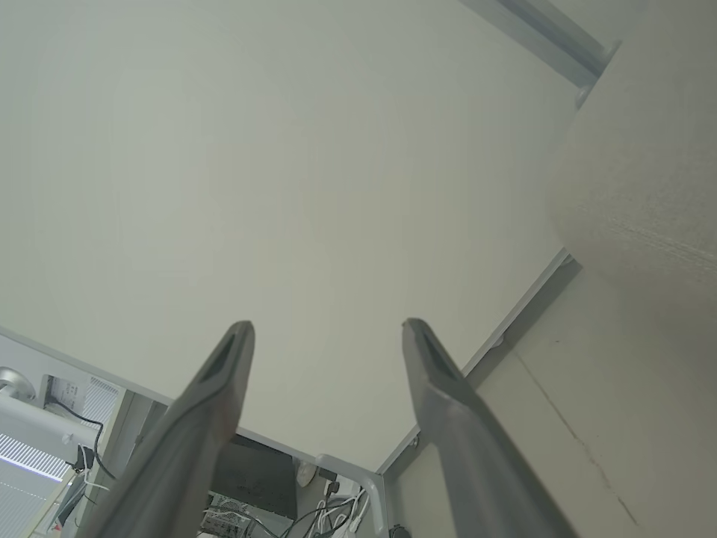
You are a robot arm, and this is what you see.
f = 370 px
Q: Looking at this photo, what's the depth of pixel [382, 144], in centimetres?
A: In this image, the depth of pixel [382, 144] is roughly 63.7 centimetres.
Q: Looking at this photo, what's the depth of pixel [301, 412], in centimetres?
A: In this image, the depth of pixel [301, 412] is roughly 83.1 centimetres.
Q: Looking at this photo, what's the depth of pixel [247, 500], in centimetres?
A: In this image, the depth of pixel [247, 500] is roughly 134.3 centimetres.
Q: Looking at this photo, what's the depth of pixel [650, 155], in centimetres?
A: In this image, the depth of pixel [650, 155] is roughly 27.0 centimetres.
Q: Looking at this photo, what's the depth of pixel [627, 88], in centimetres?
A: In this image, the depth of pixel [627, 88] is roughly 31.7 centimetres.
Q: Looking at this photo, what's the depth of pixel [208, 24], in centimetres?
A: In this image, the depth of pixel [208, 24] is roughly 54.7 centimetres.
